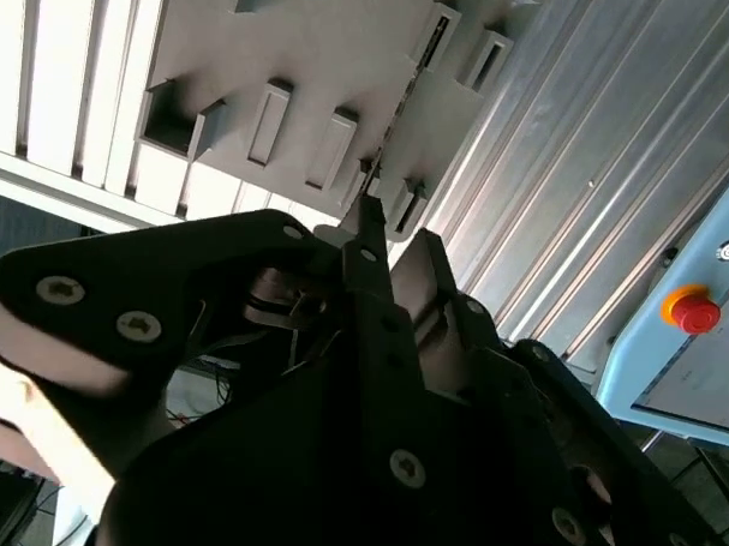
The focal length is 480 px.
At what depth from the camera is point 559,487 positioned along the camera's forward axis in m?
0.076

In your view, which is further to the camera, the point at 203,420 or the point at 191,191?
the point at 191,191

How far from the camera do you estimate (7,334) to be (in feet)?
0.216

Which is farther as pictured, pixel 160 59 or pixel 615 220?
pixel 615 220

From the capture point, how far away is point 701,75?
0.316m

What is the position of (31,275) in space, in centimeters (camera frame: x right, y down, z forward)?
(-5.1, 0.0, 7.1)

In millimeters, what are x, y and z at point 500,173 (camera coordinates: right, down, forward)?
(100, -73, 351)

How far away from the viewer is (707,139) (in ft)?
1.108

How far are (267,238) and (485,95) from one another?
0.860 feet

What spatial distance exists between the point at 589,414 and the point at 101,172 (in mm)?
365

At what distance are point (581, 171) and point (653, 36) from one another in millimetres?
93

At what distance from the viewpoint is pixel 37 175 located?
35.3cm

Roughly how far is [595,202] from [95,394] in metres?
0.371

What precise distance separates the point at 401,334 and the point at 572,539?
1.74 inches

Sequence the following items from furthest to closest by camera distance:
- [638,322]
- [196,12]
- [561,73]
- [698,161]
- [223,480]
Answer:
[638,322], [698,161], [561,73], [196,12], [223,480]

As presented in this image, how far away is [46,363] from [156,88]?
273 millimetres

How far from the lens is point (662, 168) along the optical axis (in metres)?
0.348

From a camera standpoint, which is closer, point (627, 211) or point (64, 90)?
point (64, 90)

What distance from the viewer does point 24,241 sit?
1.340 metres

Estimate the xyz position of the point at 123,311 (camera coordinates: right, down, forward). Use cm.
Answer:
(-3.8, 0.6, 7.3)

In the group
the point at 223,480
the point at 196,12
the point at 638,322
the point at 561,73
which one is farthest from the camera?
the point at 638,322

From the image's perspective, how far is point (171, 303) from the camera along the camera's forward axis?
0.259 feet

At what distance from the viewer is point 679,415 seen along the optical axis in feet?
1.404
